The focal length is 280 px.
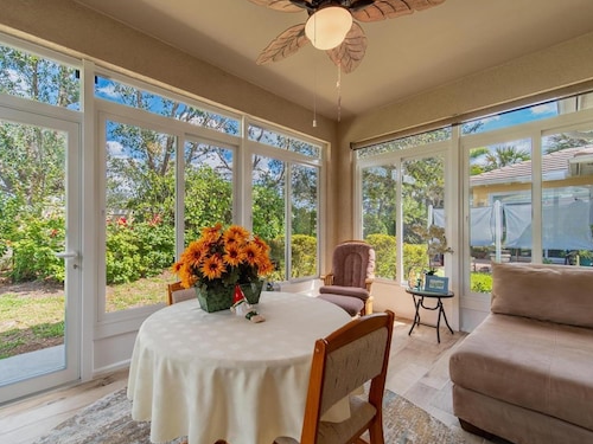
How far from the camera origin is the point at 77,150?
1990 millimetres

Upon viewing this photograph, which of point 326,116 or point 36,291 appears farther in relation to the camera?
point 326,116

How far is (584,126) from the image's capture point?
2845 millimetres

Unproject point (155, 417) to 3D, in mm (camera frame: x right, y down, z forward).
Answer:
(-500, 689, 916)

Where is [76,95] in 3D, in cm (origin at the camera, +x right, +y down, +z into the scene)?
(-175, -100, 201)

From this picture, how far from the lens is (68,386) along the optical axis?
189 centimetres

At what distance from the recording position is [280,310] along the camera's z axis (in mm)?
1519

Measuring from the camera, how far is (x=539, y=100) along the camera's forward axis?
9.57 feet

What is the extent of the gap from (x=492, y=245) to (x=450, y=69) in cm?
194

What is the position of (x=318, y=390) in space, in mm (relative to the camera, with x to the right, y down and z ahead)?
(58, 509, 845)

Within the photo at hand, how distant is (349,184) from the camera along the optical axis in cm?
434

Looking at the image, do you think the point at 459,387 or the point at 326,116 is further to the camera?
the point at 326,116

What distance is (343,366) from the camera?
91 centimetres

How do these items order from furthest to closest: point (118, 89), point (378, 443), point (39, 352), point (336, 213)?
point (336, 213), point (118, 89), point (39, 352), point (378, 443)

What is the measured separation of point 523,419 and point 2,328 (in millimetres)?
3240

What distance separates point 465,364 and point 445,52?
2.68 metres

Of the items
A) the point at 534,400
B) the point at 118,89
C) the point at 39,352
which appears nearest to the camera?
the point at 534,400

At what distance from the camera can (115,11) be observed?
6.62 feet

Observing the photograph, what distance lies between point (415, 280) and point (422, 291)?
45 cm

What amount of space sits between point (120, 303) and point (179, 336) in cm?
157

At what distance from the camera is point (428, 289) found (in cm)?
326

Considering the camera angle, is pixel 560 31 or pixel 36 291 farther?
pixel 560 31

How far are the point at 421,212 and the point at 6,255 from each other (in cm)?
413
